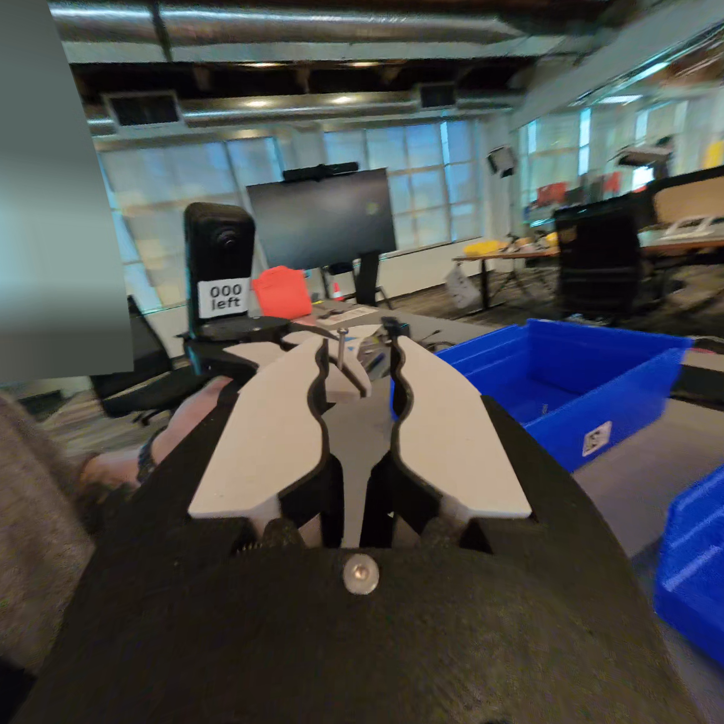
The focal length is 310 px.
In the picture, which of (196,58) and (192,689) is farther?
(196,58)

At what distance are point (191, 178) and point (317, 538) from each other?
5.345 m

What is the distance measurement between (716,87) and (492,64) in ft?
10.152

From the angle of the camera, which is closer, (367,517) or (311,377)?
(311,377)

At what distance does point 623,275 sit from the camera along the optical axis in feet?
5.693

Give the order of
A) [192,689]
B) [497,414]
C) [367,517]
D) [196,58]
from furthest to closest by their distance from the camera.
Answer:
[196,58] → [367,517] → [497,414] → [192,689]

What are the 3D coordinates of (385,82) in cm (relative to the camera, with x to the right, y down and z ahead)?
(32.6, -395.2, 437.2)

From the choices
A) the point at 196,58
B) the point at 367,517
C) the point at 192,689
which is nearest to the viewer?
the point at 192,689

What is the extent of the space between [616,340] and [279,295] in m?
1.680

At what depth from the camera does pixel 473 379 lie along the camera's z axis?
505mm

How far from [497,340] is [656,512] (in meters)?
0.291

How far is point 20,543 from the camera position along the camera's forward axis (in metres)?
0.204

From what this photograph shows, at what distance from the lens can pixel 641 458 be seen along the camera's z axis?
34.0 centimetres

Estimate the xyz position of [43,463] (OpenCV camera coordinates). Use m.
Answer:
(-0.280, 0.089, 0.272)

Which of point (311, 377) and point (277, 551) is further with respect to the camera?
point (311, 377)

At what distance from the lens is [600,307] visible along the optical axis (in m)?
1.883

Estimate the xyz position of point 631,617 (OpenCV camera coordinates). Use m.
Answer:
(0.042, 0.040, 0.049)

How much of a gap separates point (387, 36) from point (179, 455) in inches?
160.08

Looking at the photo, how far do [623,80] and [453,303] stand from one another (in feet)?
12.697

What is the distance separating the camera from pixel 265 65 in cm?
334.9

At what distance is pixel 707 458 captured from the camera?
0.323 metres

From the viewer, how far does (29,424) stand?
0.278 meters

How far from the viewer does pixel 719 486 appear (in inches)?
7.42
